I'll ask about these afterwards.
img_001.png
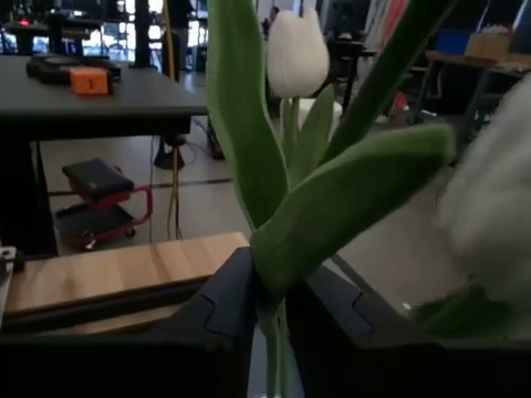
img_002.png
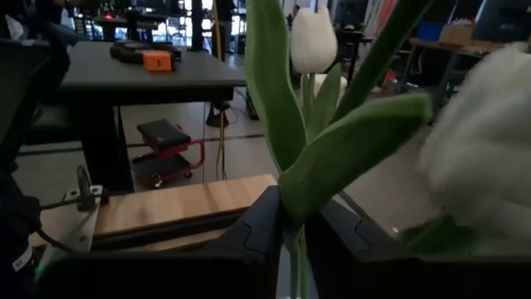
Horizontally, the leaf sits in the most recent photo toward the right.
